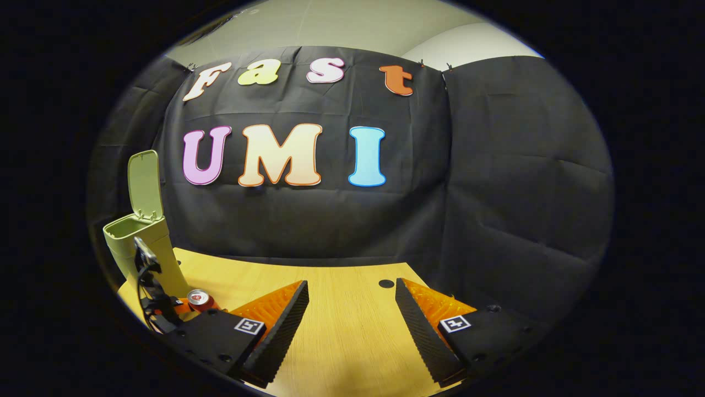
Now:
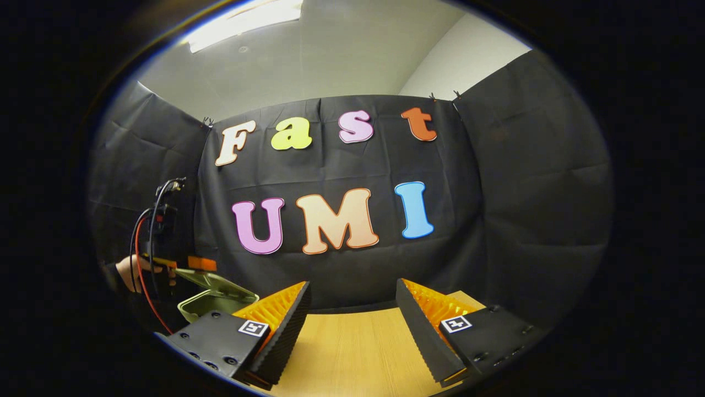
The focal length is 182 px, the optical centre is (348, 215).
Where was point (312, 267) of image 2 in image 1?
[247, 203]
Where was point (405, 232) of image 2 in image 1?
[352, 178]
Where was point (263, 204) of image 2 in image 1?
[212, 132]
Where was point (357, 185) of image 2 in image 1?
[310, 121]
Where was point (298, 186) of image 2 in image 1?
[250, 116]
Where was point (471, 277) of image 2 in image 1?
[422, 250]
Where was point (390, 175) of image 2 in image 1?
[348, 116]
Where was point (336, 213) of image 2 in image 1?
[280, 144]
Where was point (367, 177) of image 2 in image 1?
[322, 115]
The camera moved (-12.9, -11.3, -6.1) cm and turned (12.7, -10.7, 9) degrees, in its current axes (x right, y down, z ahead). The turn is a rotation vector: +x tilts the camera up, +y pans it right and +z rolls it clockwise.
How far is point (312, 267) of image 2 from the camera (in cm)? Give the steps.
In image 1: (247, 203)
Lens distortion: too large to triangulate
Estimated depth ≈ 79.9 cm
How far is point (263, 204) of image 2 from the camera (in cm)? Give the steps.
In image 1: (212, 132)
Lens distortion: too large to triangulate
Estimated depth ≈ 78.3 cm
